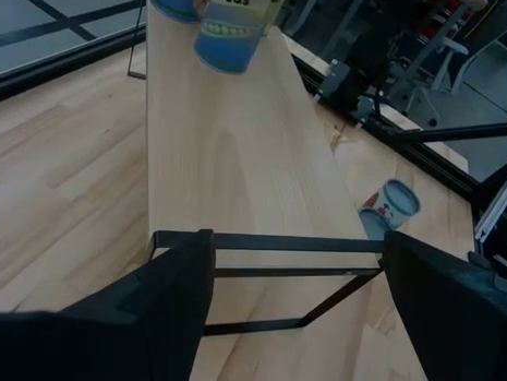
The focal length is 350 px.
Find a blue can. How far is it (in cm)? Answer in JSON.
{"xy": [172, 8], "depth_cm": 41.1}
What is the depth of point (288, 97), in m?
0.42
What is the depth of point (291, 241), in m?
0.24
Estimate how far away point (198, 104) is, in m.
0.34
